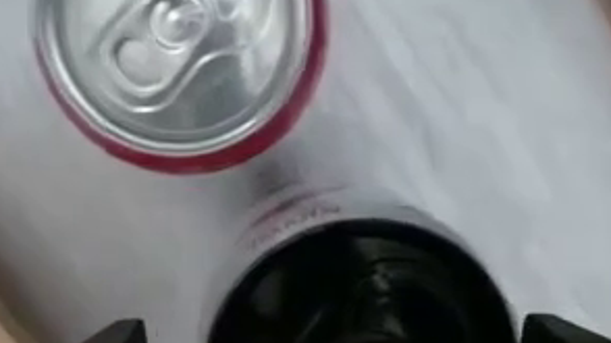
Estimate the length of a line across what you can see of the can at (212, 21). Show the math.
Actual size ≈ 5.9 cm
Opposite edges: (34, 21), (325, 21)
Apparent size = 325 - 34 = 291 px
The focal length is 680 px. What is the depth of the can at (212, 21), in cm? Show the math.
Distance = focal length * actual size / apparent size = 680 * 5.9 / 291 = 13.8 cm
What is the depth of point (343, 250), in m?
0.111
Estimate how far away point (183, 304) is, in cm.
27.5
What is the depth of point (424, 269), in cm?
11.2
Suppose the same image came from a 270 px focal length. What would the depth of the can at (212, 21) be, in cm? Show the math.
Distance = focal length * actual size / apparent size = 270 * 5.9 / 291 = 5.5 cm
